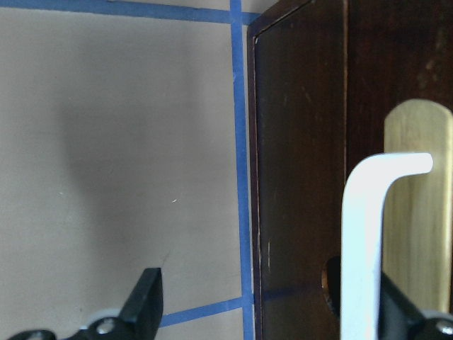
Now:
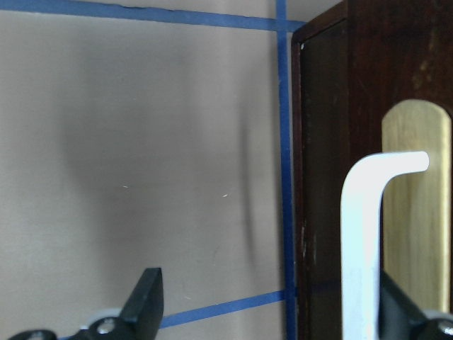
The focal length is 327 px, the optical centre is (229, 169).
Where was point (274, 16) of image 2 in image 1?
[228, 8]
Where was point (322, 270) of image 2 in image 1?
[276, 278]
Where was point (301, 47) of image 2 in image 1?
[256, 41]
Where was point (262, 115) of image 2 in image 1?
[215, 115]
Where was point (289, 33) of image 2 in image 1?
[244, 26]
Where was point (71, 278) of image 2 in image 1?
[3, 292]
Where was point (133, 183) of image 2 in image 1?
[70, 189]
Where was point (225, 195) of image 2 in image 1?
[175, 200]
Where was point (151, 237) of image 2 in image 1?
[92, 246]
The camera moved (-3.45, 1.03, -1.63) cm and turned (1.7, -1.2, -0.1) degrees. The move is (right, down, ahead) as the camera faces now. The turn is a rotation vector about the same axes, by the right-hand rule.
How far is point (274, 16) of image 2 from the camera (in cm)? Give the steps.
Match in image 1: (228, 8)
Lens distortion: small
With the camera's turn undone = (228, 8) rotated by (-1.7, 1.2, 0.1) degrees = (235, 20)
Shift in x = 235 − 274 = -39 px
Pixels from centre = 235 − 229 = 6 px
Depth = (focal length × move right − pixels from centre × move ahead) / shift = (327 × (-3.45) − 6 × (-1.63)) / (-39) = (-1128.15 − (-9.78)) / (-39) = -1118.37 / (-39) = 28.7 cm
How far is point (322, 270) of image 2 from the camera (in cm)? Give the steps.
Match in image 1: (276, 278)
Lens distortion: small
With the camera's turn undone = (276, 278) rotated by (-1.7, 1.2, 0.1) degrees = (283, 289)
Shift in x = 283 − 322 = -39 px
Pixels from centre = 283 − 229 = 54 px
Depth = (focal length × move right − pixels from centre × move ahead) / shift = (327 × (-3.45) − 54 × (-1.63)) / (-39) = (-1128.15 − (-88.02)) / (-39) = -1040.13 / (-39) = 26.7 cm
